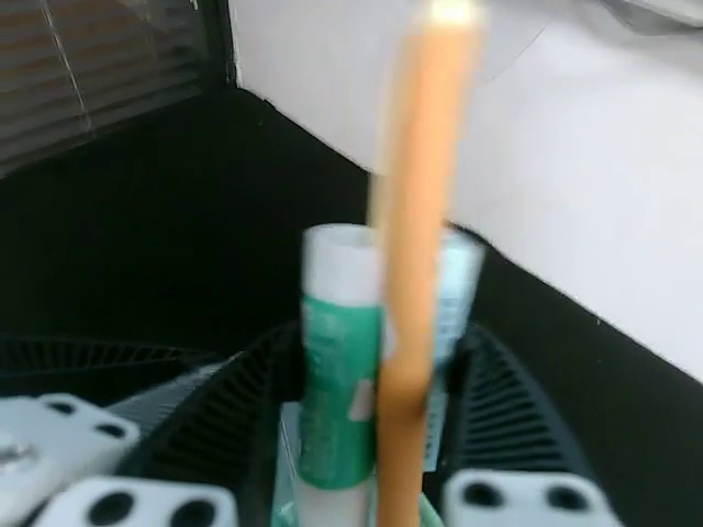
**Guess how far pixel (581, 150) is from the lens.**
about 0.393 m

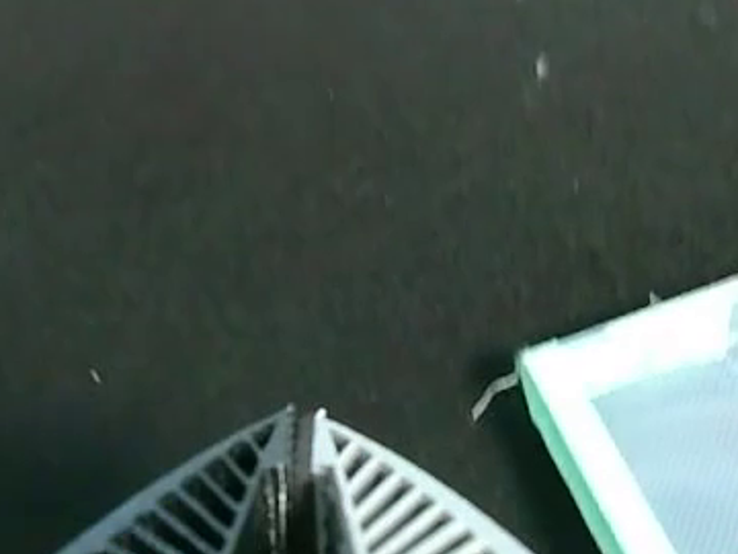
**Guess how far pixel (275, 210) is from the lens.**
about 0.297 m

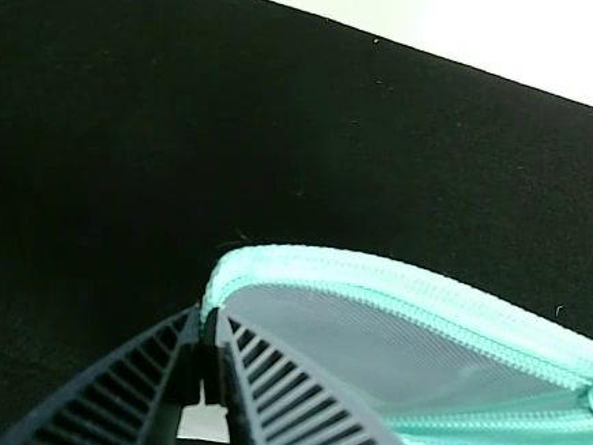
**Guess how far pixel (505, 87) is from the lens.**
about 0.364 m

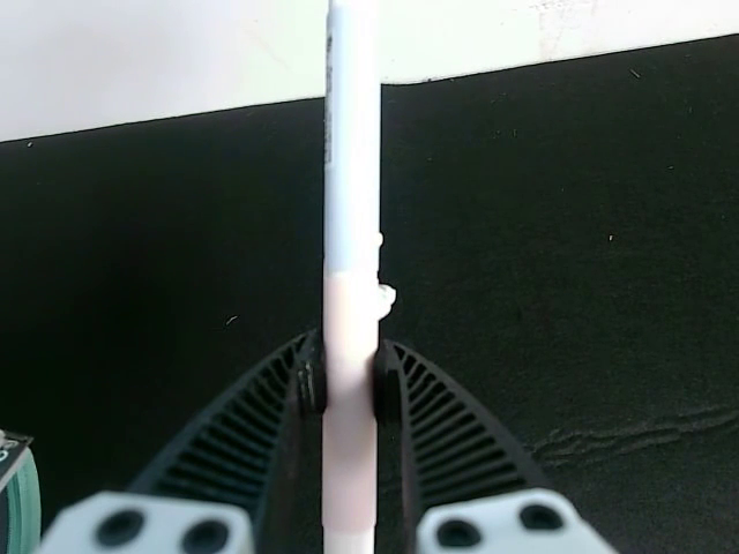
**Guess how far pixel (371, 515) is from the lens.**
about 0.146 m

